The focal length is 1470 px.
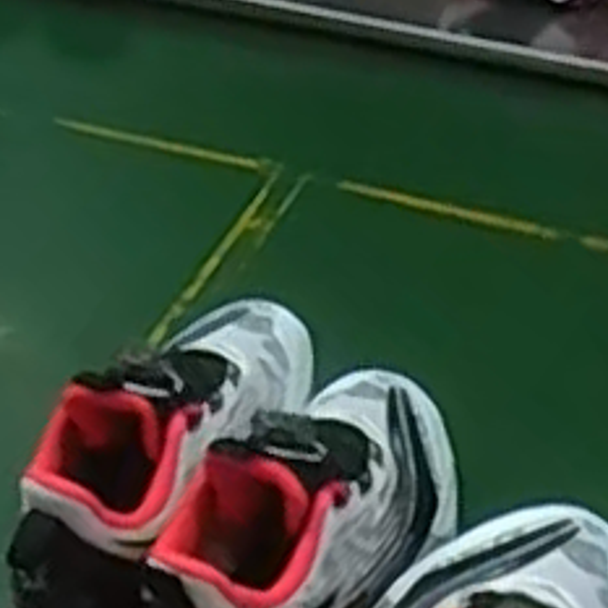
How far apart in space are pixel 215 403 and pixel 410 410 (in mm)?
109

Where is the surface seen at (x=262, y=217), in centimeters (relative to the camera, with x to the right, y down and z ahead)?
(-2.8, -5.8, 99.1)

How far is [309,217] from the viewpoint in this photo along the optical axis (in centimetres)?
98.6

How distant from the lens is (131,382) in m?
0.67

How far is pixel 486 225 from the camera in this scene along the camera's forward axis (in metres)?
0.99

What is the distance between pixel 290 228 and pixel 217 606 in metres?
0.44

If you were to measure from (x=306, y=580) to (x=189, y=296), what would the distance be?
33.5cm

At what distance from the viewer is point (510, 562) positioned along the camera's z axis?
2.085 feet

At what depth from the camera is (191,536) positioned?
0.63 m

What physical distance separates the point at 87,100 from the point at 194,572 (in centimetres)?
67.8

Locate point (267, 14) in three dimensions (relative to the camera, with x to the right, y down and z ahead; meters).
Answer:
(-0.030, -0.234, 1.190)

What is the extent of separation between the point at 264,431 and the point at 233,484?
27 millimetres

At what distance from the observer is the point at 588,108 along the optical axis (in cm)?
115.0

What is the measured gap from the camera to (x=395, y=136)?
46.75 inches

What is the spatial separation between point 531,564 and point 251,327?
0.708 feet

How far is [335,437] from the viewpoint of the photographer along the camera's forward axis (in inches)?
27.39

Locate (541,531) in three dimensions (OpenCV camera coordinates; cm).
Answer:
(10.6, 10.1, 66.0)

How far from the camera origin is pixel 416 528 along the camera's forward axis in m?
0.69
